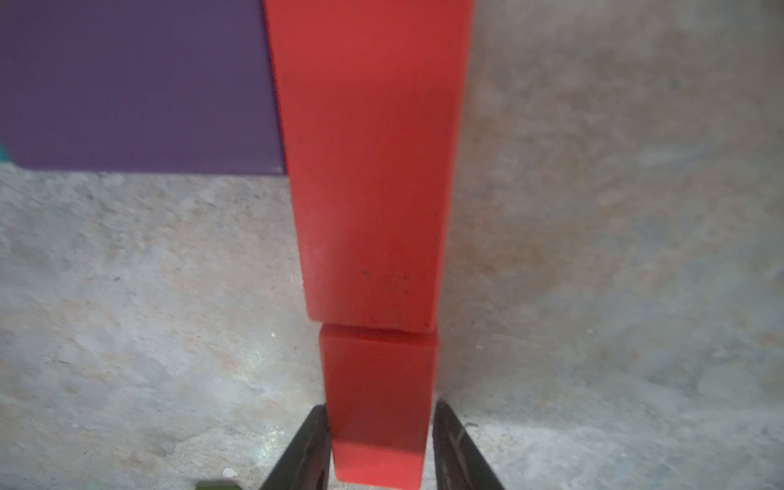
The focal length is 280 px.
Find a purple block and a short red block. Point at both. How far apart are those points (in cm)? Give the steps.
Purple block: at (135, 84), depth: about 4.7 cm
Short red block: at (378, 368), depth: about 7.0 cm
Gap across the image: about 6.8 cm
Depth gap = 7.0 - 4.7 = 2.3 cm
Straight-line distance = sqrt(gap across the image^2 + depth gap^2) = sqrt(6.8^2 + 2.3^2) = 7.2 cm
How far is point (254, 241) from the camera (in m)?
0.075
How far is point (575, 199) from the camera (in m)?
0.062
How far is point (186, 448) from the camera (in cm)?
13.4
